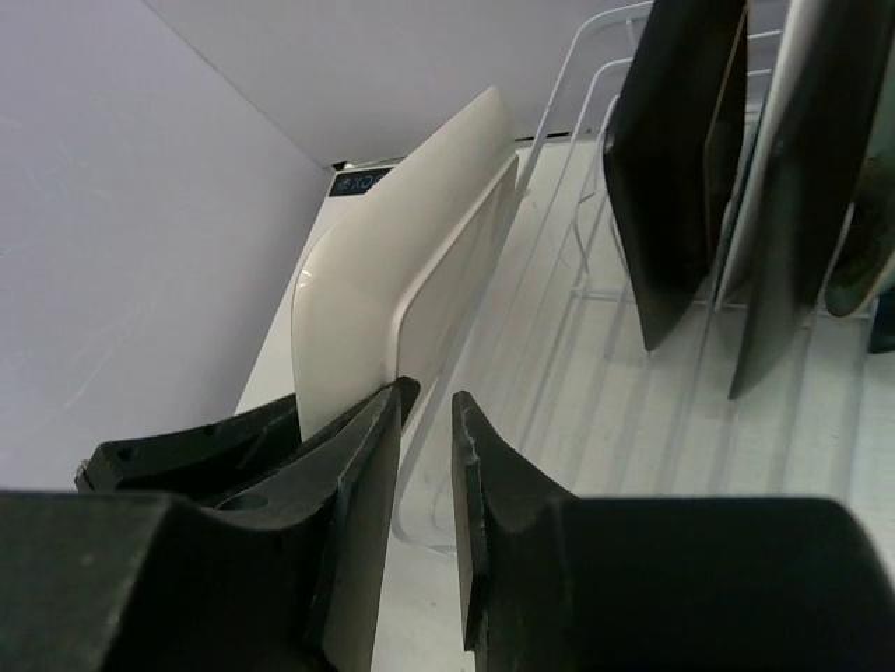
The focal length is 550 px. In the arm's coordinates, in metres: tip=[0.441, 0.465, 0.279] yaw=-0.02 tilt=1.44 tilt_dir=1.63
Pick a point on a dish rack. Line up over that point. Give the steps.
Dish rack: pixel (617, 419)
Where the gripper would land: (650, 549)
Gap right in the picture ≈ -0.006 m
Gap up in the picture ≈ 0.086 m
Picture right, in the arm's axes = (cos(yaw), sin(yaw)) = (cos(-0.02), sin(-0.02)) = (1.000, -0.020)
Picture up, in the arm's axes = (-sin(yaw), cos(yaw)) = (0.020, 1.000)
Move = gap right · picture right + gap up · picture up = -0.006 · (1.000, -0.020) + 0.086 · (0.020, 1.000) = (-0.004, 0.086) m
New position = tip + move = (0.441, 0.465) + (-0.004, 0.086) = (0.437, 0.551) m
Distance to move = √((-0.004)² + 0.086²) = 0.086 m
Lined up to begin with (within 0.02 m)? 0.086 ≥ 0.02, so no
